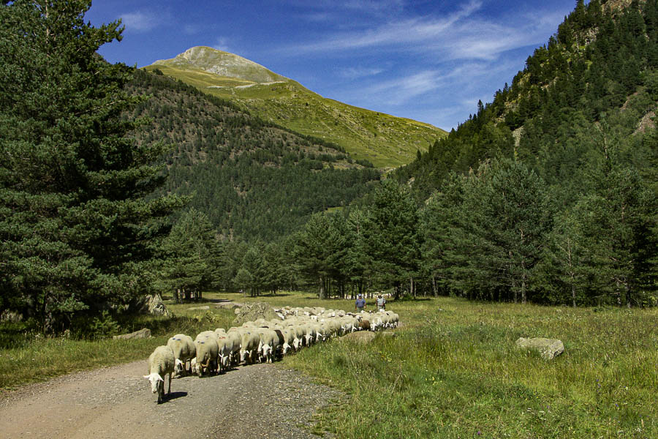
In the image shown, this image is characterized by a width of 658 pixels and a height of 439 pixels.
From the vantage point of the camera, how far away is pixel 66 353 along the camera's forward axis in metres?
11.8

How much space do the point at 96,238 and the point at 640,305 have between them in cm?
3881

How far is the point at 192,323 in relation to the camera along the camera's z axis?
64.0ft

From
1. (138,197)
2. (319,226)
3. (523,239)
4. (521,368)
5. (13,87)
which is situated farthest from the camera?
(319,226)

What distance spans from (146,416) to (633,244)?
113 feet

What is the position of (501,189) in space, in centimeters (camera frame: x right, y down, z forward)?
(1775, -304, 3597)

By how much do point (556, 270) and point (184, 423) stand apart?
36.1 meters

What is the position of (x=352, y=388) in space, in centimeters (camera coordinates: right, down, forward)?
(58, 423, 877)

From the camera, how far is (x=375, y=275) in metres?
40.8

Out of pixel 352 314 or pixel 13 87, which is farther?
pixel 352 314

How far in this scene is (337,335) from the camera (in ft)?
56.5

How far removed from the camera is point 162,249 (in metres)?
17.8

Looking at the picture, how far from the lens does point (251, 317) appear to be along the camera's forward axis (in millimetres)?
20938

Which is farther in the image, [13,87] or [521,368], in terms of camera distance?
[13,87]

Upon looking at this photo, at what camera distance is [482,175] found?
72.2 metres

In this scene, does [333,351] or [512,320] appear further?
[512,320]

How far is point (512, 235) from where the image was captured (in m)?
32.9

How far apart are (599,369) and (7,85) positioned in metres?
22.7

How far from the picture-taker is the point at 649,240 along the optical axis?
27.7 meters

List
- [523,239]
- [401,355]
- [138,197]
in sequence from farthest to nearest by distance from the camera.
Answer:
[523,239]
[138,197]
[401,355]

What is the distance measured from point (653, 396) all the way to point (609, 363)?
7.32ft

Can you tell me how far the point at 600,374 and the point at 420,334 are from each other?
7126 mm

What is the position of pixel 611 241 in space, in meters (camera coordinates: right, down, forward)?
(22.51, 1.78, 27.92)
